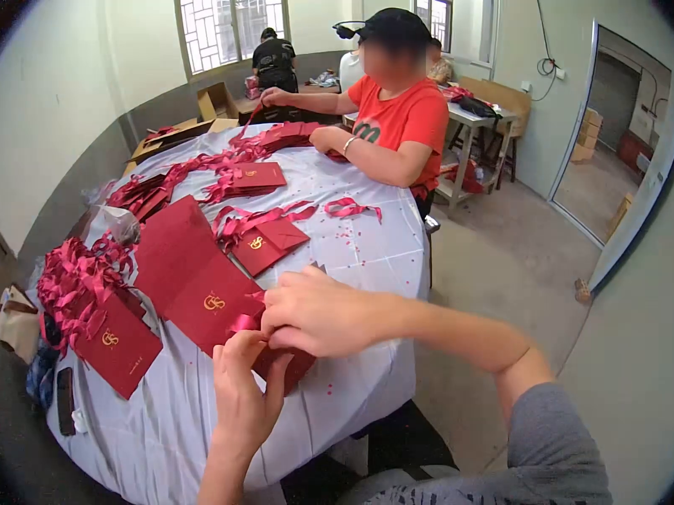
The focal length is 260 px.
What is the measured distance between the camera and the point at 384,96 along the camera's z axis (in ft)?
2.353

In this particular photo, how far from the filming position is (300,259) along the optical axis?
0.492 meters

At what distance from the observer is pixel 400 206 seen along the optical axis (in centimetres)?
59.0

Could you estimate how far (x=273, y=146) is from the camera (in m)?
0.835

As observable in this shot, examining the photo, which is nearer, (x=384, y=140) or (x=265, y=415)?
(x=265, y=415)

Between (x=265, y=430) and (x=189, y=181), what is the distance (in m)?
0.831

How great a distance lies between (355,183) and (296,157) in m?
0.258

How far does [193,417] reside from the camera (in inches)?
11.05

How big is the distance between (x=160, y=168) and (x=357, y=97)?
870mm

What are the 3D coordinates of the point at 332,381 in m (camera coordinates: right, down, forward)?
(-0.007, 0.179, 0.329)

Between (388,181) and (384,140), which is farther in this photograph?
(384,140)

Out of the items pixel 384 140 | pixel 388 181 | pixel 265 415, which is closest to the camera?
pixel 265 415

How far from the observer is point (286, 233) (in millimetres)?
529

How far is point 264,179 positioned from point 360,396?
1.883 ft

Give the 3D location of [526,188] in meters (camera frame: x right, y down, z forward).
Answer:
(2.128, -0.733, 2.291)

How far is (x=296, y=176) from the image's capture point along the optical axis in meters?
0.700

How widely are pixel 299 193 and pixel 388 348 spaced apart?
1.456ft

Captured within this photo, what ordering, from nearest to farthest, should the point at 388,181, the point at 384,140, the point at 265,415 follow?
the point at 265,415 → the point at 388,181 → the point at 384,140

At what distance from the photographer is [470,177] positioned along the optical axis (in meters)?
2.022

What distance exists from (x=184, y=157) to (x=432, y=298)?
1.332 m

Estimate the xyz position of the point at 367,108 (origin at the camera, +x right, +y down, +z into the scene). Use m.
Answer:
(0.101, -0.499, 0.798)

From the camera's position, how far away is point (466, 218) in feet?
5.736
